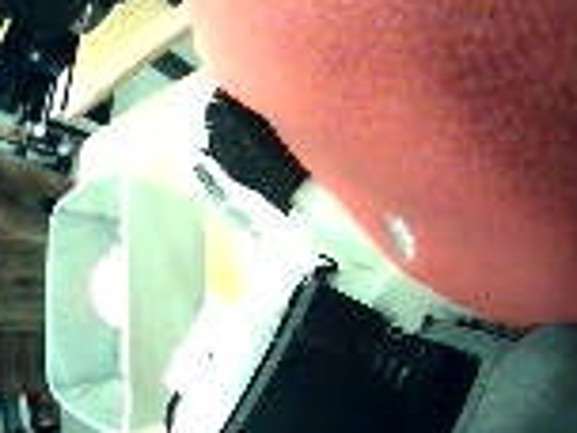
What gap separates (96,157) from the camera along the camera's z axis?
62.5 cm

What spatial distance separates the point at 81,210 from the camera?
417mm

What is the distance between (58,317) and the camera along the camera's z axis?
1.172 ft

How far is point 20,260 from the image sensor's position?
5.127ft

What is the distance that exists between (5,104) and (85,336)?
310.5cm

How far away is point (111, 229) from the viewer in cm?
49.6

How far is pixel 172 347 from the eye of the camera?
12.71 inches

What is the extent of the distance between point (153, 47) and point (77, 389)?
678 millimetres

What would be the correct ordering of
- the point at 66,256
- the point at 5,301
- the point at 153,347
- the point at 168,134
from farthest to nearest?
1. the point at 5,301
2. the point at 168,134
3. the point at 66,256
4. the point at 153,347

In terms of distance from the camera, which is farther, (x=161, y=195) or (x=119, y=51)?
(x=119, y=51)

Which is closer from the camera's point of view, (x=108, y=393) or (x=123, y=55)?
(x=108, y=393)

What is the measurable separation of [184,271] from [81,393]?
0.939ft

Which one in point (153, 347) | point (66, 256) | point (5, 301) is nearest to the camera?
point (153, 347)

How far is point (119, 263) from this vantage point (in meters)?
0.388

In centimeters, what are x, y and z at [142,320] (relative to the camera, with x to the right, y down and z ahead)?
(-15.9, 12.2, 28.4)

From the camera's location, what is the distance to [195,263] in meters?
0.394

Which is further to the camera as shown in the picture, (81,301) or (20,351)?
(20,351)

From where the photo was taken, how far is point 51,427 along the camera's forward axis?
152.8 cm

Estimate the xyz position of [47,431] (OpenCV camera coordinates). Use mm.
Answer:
(-1908, 1951, 1484)

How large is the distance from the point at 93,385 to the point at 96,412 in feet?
0.377

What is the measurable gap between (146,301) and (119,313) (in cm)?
10.1

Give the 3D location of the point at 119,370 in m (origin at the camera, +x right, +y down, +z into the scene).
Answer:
(-0.302, 0.302, 0.437)

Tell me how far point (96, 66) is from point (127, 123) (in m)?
0.222
